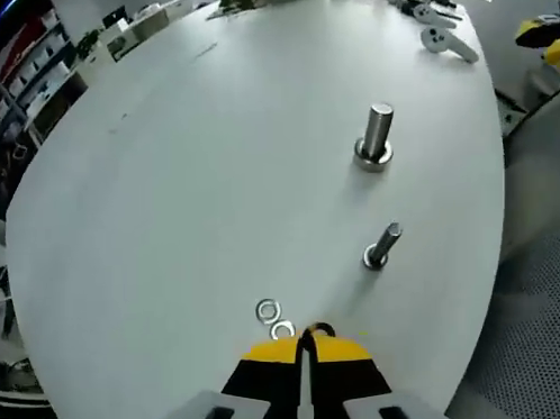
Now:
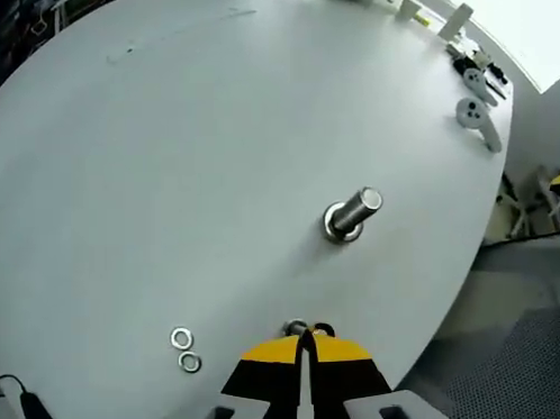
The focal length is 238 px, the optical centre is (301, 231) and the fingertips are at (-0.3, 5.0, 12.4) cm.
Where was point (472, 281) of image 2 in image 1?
[512, 179]
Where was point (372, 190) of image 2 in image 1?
[381, 103]
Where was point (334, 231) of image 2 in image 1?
[368, 159]
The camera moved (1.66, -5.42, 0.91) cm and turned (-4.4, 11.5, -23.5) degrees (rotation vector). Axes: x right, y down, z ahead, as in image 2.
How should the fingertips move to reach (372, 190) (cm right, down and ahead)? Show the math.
In image 1: (381, 103)
Lens distortion: too large to triangulate
Depth by eye ~ 15.8 cm
Right of the camera ~ 4.9 cm
Down from the camera ~ -2.8 cm
Offset = (right, down, depth) - fingertips = (4.9, -2.8, 15.8) - (-0.3, 5.0, 12.4) = (5.2, -7.8, 3.4) cm
Would closing now pinch that exact spot? no
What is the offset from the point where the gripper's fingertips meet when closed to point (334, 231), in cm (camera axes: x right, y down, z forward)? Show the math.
In image 1: (368, 159)
Lens distortion: small
Corrected for the turn = (368, 159) rotated by (4.4, -11.5, 23.5) degrees = (347, 166)
Shift in y = 166 - 231 = -65 px
Pixels from centre = 166 - 231 = -65 px
Depth = (focal length * move down - pixels from centre * move ahead) / shift = (238 * (-5.42) - (-65) * 0.91) / (-65) = (-1289.96 - (-59.15)) / (-65) = -1230.81 / (-65) = 18.9 cm
Right of the camera = (x - centre x) * depth / focal length = (334 - 301) * 18.9 / 238 = 2.6 cm
Down from the camera = (y - centre y) * depth / focal length = (231 - 231) * 18.9 / 238 = 0.0 cm
Offset = (right, down, depth) - fingertips = (2.6, 0.0, 18.9) - (-0.3, 5.0, 12.4) = (2.9, -5.0, 6.5) cm
Would closing now pinch that exact spot? no
